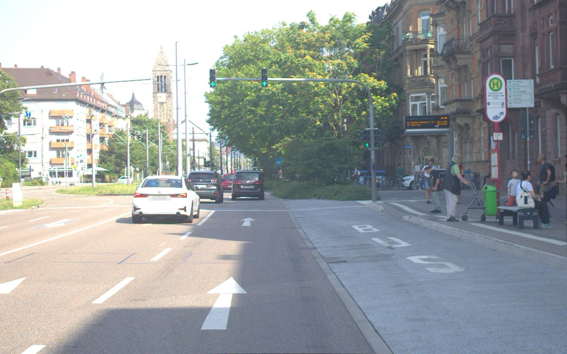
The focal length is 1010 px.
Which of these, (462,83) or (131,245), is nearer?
(131,245)

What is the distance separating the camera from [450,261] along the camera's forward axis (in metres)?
16.2

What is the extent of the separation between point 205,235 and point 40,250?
5.51 metres

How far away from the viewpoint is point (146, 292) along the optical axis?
43.0 feet

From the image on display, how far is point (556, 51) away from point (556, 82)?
1190 millimetres

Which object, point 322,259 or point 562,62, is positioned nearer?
point 322,259

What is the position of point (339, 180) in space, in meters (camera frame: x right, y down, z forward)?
(3.16, 0.39, 55.09)

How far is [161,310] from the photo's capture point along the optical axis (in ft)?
37.3

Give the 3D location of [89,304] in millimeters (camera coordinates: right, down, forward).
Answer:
(-2255, 1526, 11838)

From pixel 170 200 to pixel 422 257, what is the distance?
13746mm

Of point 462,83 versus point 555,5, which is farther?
point 462,83

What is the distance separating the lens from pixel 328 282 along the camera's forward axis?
14.2 m

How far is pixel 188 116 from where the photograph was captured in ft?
216

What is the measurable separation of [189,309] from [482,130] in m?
50.4

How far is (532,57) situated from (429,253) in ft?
107

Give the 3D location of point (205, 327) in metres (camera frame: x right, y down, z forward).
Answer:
(-0.76, 1.53, 10.07)

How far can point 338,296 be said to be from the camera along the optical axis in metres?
12.6

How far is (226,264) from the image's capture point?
678 inches

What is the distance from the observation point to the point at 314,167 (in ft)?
182

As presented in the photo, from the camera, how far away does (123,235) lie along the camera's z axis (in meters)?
24.7

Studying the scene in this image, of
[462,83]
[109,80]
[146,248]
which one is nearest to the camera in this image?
[146,248]

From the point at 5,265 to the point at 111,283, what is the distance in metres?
3.55

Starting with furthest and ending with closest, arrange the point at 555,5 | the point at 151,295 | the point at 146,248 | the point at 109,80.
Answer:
1. the point at 109,80
2. the point at 555,5
3. the point at 146,248
4. the point at 151,295
